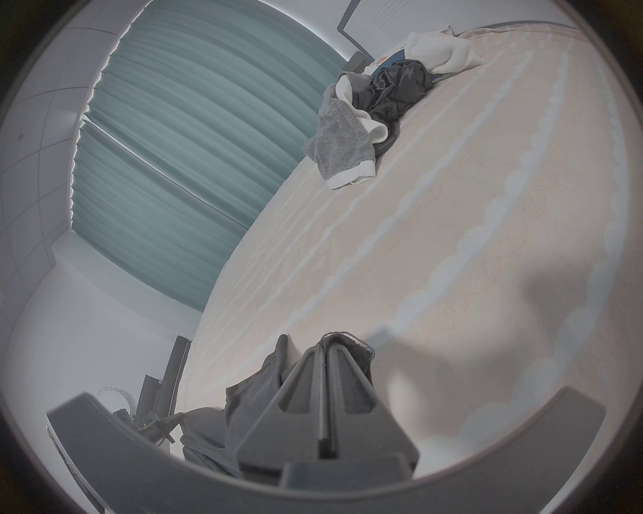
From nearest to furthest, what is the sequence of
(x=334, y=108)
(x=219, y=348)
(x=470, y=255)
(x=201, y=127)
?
(x=470, y=255) < (x=334, y=108) < (x=219, y=348) < (x=201, y=127)

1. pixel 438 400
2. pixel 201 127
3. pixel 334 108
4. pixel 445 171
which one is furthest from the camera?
pixel 201 127

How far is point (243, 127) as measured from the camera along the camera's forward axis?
1.130 m

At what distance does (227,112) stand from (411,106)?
1.488 metres

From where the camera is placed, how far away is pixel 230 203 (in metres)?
1.468

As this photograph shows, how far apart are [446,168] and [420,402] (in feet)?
0.600

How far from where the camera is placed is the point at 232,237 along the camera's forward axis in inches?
65.26

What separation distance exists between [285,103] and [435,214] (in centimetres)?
156.7

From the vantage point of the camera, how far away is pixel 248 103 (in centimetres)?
103.0

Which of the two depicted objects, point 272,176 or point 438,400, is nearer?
point 438,400

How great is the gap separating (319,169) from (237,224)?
1.503m

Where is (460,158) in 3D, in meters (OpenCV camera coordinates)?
(0.129, -0.091, 0.119)

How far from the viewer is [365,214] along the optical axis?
7.61 inches

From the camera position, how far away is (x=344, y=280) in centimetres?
16.5

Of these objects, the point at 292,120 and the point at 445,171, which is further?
the point at 292,120

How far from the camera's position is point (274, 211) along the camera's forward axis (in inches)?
26.42

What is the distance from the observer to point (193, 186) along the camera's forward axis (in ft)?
4.306

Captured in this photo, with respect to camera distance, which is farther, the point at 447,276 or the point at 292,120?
the point at 292,120

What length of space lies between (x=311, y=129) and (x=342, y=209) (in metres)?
1.391

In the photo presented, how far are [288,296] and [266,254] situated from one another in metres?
0.222

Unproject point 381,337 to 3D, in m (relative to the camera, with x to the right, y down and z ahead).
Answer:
(0.040, 0.054, 0.107)

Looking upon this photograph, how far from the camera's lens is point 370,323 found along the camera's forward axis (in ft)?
0.393

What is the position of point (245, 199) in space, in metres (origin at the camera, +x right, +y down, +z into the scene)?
(-0.690, -0.525, 1.472)
